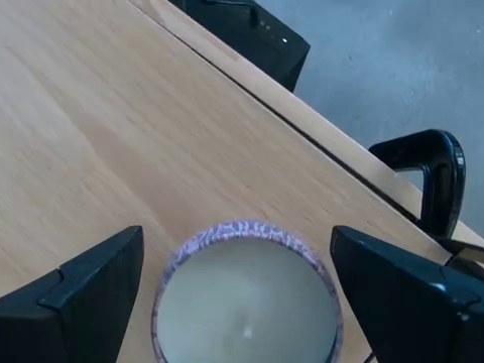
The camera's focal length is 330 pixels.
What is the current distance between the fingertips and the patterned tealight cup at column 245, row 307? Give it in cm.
2 cm in a straight line.
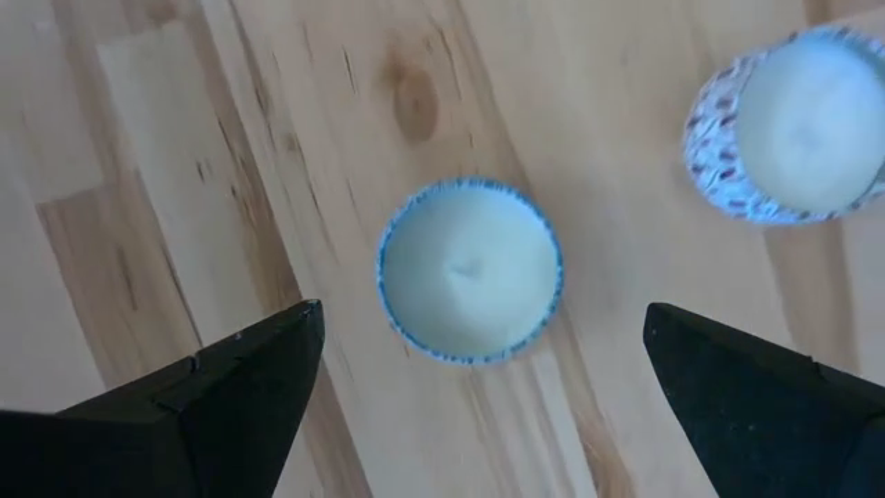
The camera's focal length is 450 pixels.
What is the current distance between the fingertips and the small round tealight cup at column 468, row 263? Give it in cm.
4 cm in a straight line.
